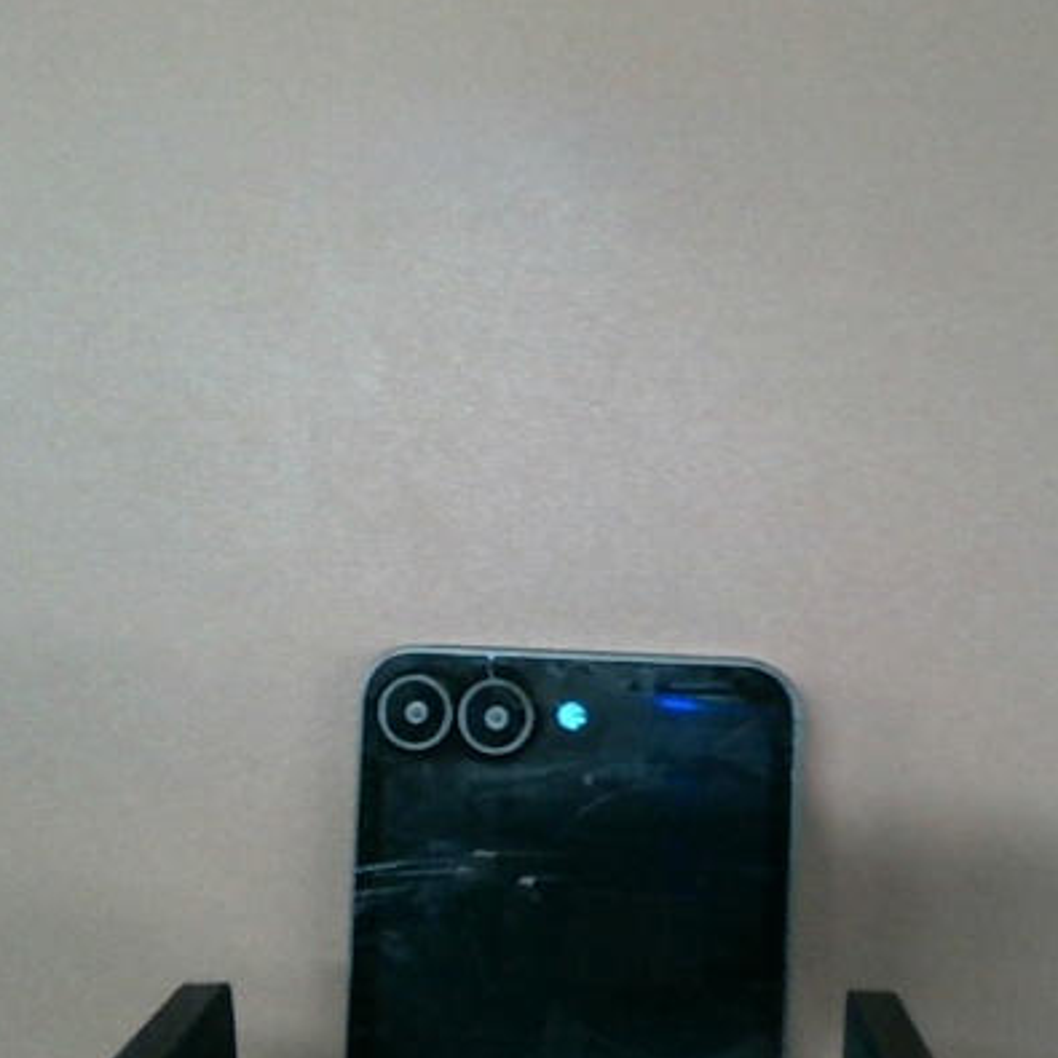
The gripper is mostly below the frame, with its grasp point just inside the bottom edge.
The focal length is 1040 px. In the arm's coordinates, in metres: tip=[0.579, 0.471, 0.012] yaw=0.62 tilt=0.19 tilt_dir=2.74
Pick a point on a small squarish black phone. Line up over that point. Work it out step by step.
Small squarish black phone: at (571, 917)
Spot straight below the gripper: (555, 1004)
Error right in the picture ≈ 0.003 m
Error up in the picture ≈ 0.014 m
Picture right, in the arm's axes = (cos(yaw), sin(yaw)) = (cos(0.62), sin(0.62)) = (0.814, 0.581)
Picture up, in the arm's axes = (-sin(yaw), cos(yaw)) = (-0.581, 0.814)
Move = error right × picture right + error up × picture up = 0.003 × (0.814, 0.581) + 0.014 × (-0.581, 0.814) = (-0.006, 0.013) m
Target = tip + move = (0.579, 0.471) + (-0.006, 0.013) = (0.573, 0.484) m
Length of the move = √((-0.006)² + 0.013²) = 0.014 m
Lined up already (within 0.02 m)? 0.014 < 0.02, so yes
